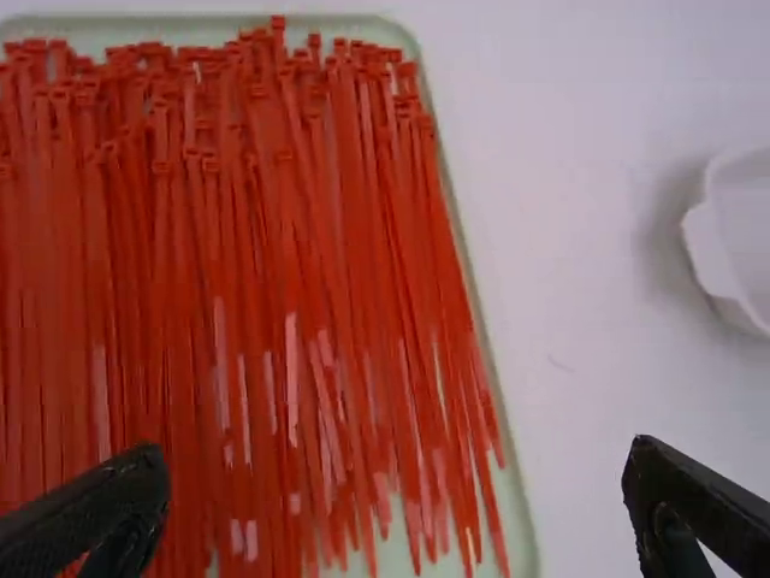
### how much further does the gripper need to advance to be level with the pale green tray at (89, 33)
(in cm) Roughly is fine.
25

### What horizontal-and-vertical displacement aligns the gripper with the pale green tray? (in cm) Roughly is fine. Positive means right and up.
-18, 9

